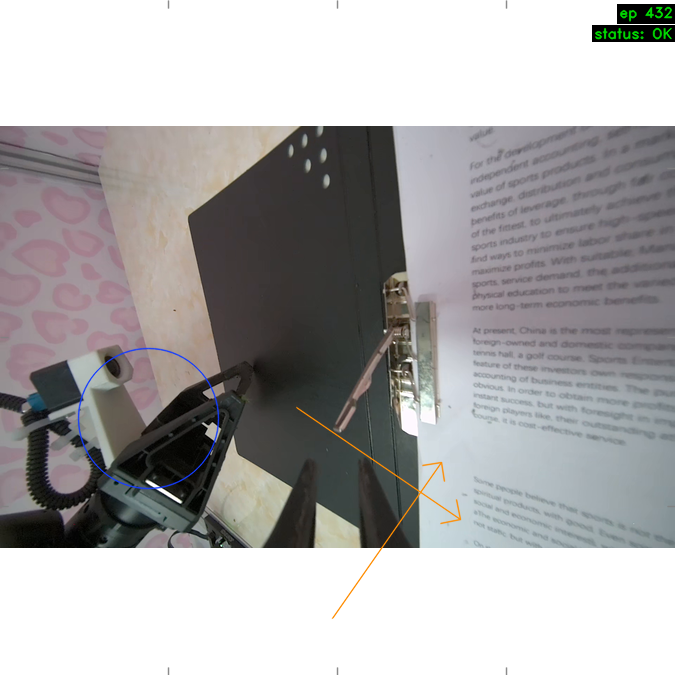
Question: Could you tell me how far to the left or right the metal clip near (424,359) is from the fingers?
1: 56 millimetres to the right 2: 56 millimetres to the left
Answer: 1

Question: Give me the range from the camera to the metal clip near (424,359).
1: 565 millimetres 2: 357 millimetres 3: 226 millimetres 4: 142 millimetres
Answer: 4

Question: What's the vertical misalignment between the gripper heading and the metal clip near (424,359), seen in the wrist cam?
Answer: 12 millimetres up.

